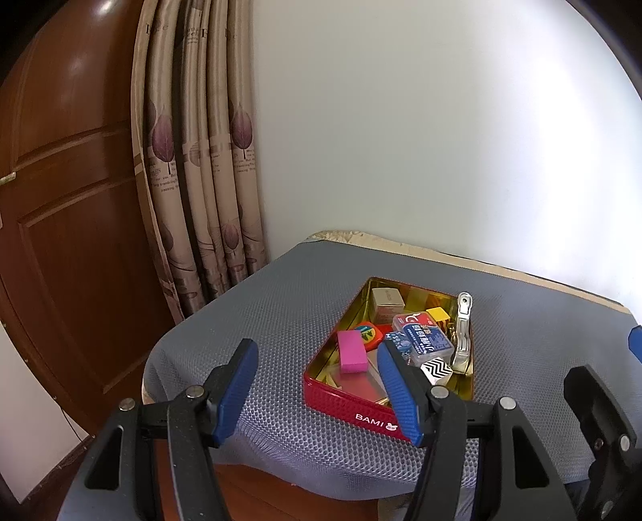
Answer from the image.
I'm wondering whether the pink block is less wide than 1 centimeter. Return a boolean. -> false
Of the silver clip and the pink block, which one is farther from the camera? -> the silver clip
